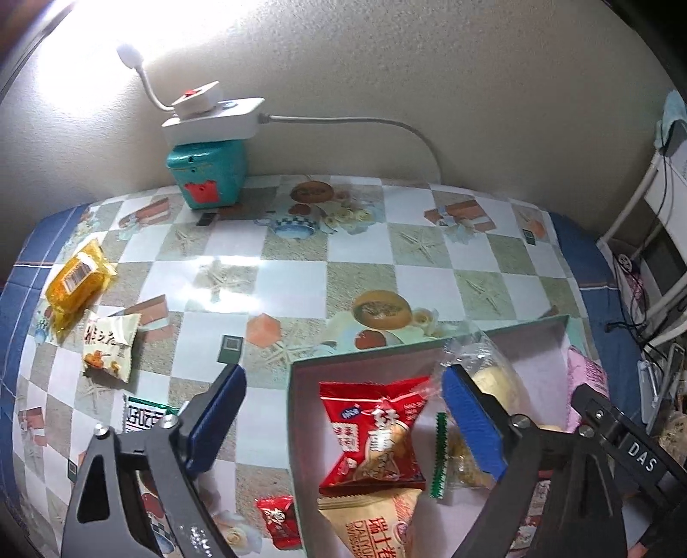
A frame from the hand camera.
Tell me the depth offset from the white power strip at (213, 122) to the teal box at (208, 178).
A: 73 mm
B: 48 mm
B
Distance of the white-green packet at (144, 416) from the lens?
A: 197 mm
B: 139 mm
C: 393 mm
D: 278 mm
B
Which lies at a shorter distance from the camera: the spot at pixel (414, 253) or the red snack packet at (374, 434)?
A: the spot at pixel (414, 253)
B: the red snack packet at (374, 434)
B
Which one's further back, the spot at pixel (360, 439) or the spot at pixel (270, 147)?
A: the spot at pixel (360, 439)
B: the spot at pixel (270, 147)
B
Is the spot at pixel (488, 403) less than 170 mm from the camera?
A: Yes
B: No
A
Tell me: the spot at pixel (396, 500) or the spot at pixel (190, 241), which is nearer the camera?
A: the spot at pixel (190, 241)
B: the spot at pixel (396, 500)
B
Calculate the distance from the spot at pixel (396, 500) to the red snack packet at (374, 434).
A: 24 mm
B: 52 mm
B
